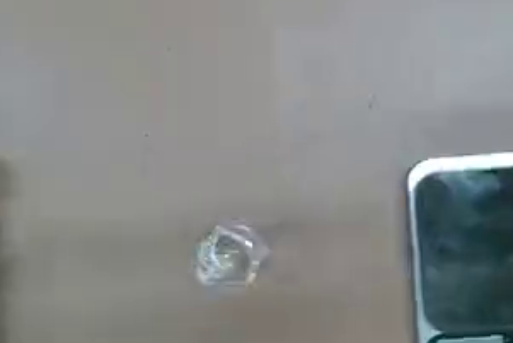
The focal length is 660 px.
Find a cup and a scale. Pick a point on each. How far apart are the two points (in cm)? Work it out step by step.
Cup: pixel (229, 255), depth ≈ 59.1 cm
Scale: pixel (498, 265), depth ≈ 56.4 cm
Difference in the image plane ≈ 23.5 cm
Depth difference = 59.1 − 56.4 = 2.7 cm
Straight-line distance = √(difference in the image plane² + depth difference²) = √(23.5² + 2.7²) = 23.7 cm
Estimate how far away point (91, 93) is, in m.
0.575
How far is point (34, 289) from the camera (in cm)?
59.5
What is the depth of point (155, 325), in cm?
59.9
